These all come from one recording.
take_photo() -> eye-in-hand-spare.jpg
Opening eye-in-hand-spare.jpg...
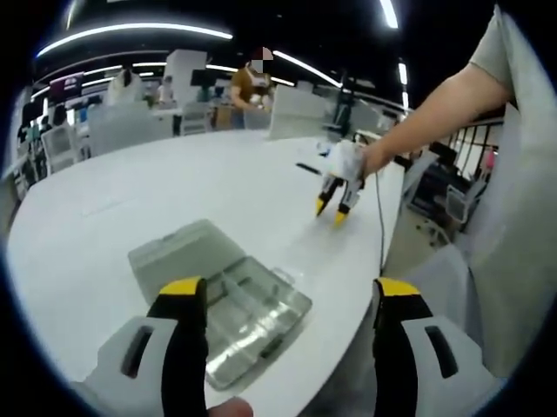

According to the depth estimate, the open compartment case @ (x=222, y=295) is 23.4 cm from the camera.
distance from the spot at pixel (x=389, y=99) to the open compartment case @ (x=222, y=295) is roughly 521.0 cm
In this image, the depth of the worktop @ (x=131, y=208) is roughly 34.0 cm.
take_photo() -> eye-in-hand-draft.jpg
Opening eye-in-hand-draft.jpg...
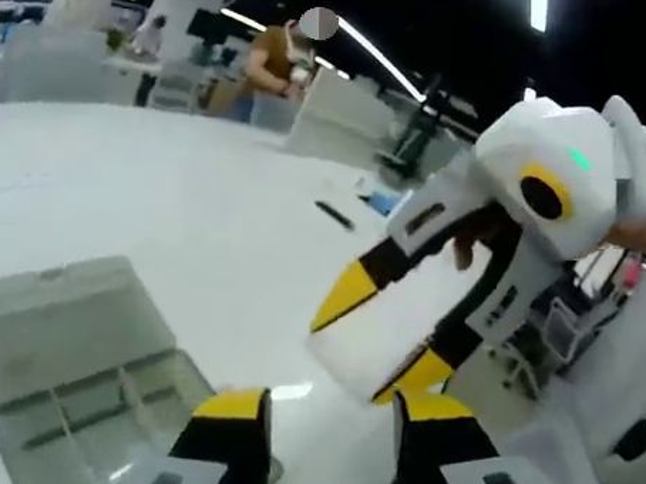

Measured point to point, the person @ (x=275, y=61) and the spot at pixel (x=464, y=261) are 140.5 cm apart.
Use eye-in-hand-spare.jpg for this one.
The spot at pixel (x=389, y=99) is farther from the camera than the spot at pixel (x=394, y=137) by 336.0 cm.
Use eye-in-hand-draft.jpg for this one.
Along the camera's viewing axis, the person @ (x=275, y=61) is 125.0 cm out.
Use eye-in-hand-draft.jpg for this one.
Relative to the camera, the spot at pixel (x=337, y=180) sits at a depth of 111.1 cm.
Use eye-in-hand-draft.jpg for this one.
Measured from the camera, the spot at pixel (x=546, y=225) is 11.0 cm away.
